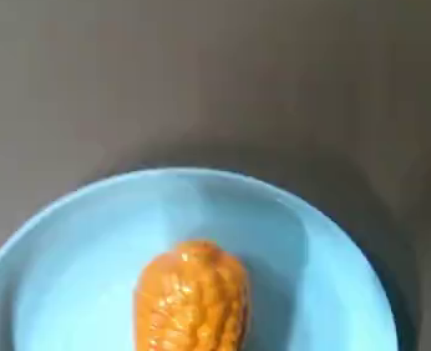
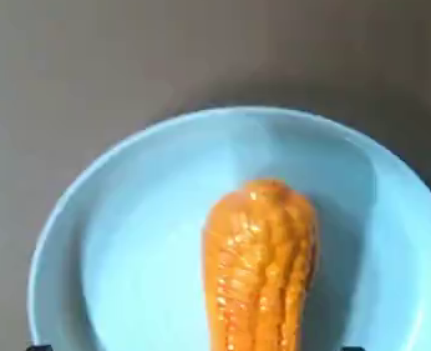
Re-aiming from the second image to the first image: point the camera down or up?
up
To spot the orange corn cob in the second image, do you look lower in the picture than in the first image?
no
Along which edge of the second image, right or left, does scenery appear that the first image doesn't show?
left
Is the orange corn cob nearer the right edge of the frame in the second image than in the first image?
yes
